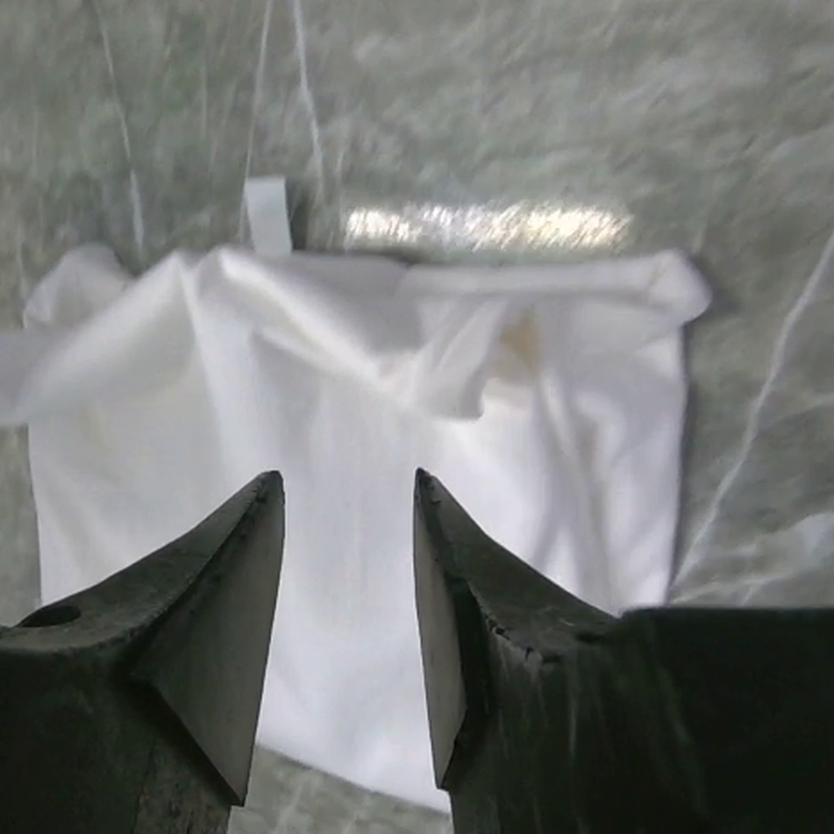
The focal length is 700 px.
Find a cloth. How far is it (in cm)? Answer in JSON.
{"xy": [145, 410], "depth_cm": 32.5}
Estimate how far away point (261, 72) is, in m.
0.263
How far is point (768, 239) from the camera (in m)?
0.193
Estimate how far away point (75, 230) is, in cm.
33.3
